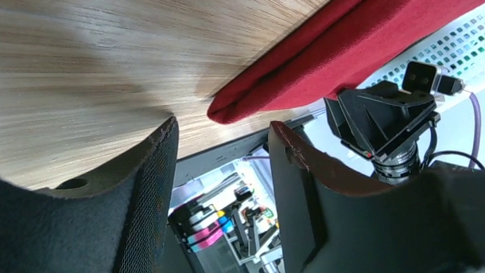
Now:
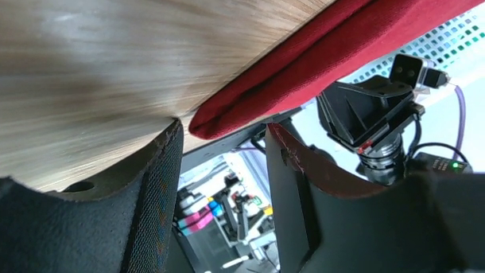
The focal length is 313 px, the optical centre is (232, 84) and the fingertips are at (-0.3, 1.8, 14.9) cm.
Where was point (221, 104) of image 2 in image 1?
[239, 89]
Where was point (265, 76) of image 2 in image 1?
[282, 61]
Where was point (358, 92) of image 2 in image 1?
[378, 102]
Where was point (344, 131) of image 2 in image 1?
[365, 142]
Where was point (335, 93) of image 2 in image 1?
[354, 102]
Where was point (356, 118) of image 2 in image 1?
[376, 127]
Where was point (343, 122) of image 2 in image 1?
[362, 131]
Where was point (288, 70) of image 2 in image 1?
[303, 54]
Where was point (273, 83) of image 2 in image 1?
[288, 67]
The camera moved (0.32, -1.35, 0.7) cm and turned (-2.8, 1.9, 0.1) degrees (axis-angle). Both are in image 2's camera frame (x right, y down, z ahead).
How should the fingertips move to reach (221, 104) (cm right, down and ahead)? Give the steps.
In image 1: (239, 89)
Lens distortion: small
Without the rotation = (239, 89) rotated by (2.8, -1.9, -0.1) degrees = (229, 74)
Parallax in y = 74 - 104 = -30 px
Pixels from centre = 74 - 84 = -10 px
Depth = (focal length * move down - pixels from centre * move ahead) / parallax = (313 * (-1.35) - (-10) * 0.7) / (-30) = (-422.55 - (-7)) / (-30) = -415.55 / (-30) = 13.9 cm
Right of the camera = (x - centre x) * depth / focal length = (221 - 232) * 13.9 / 313 = -0.5 cm
Down from the camera = (y - centre y) * depth / focal length = (104 - 84) * 13.9 / 313 = 0.9 cm
From the fingertips = (right, down, depth) - fingertips = (-0.5, 0.9, 13.9) - (-0.3, 1.8, 14.9) = (-0.2, -0.9, -1.0) cm
Between the fingers? maybe
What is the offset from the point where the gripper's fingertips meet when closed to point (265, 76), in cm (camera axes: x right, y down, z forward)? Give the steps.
In image 1: (282, 61)
Lens distortion: small
Without the rotation = (282, 61) rotated by (2.8, -1.9, -0.1) degrees = (272, 46)
Parallax in y = 46 - 76 = -30 px
Pixels from centre = 46 - 84 = -38 px
Depth = (focal length * move down - pixels from centre * move ahead) / parallax = (313 * (-1.35) - (-38) * 0.7) / (-30) = (-422.55 - (-26.6)) / (-30) = -395.95 / (-30) = 13.2 cm
Right of the camera = (x - centre x) * depth / focal length = (265 - 232) * 13.2 / 313 = 1.4 cm
Down from the camera = (y - centre y) * depth / focal length = (76 - 84) * 13.2 / 313 = -0.3 cm
From the fingertips = (right, down, depth) - fingertips = (1.4, -0.3, 13.2) - (-0.3, 1.8, 14.9) = (1.7, -2.1, -1.7) cm
Between the fingers? no
